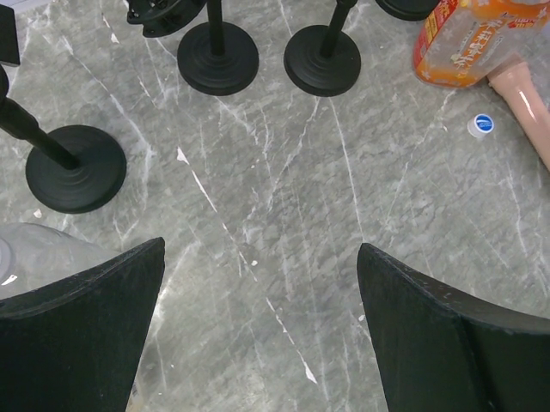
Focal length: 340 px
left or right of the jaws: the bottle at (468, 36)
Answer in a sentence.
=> For the bottle at (468, 36), it's right.
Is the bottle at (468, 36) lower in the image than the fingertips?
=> No.
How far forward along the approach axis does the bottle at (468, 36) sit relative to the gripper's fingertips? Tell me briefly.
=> Around 33.8 cm forward.
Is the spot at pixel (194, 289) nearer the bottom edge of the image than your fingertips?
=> Yes.
